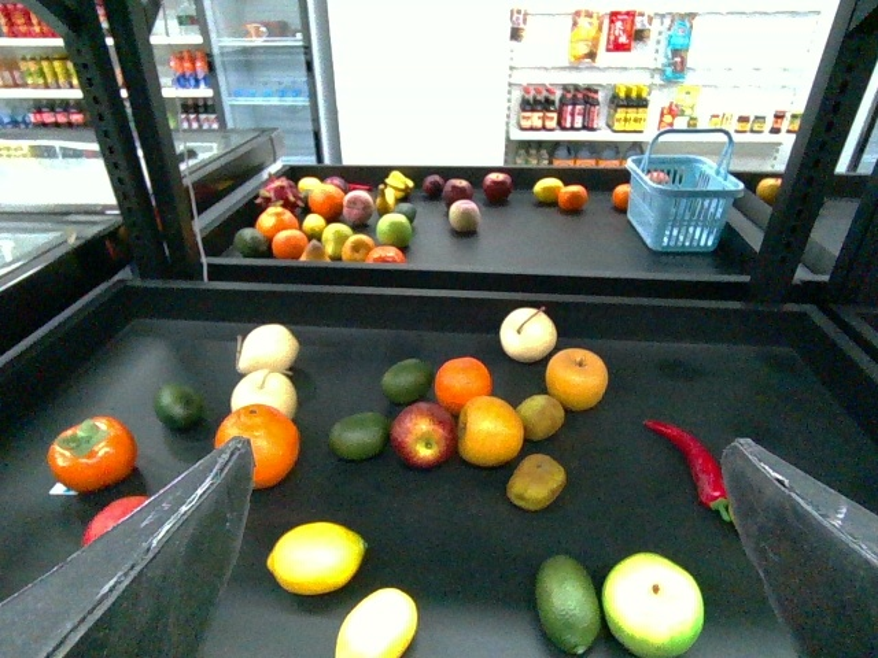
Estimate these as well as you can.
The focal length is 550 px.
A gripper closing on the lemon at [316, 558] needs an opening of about 8.0 centimeters.
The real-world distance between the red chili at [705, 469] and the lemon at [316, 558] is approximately 45.4 centimeters.
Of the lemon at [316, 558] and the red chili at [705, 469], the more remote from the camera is the red chili.
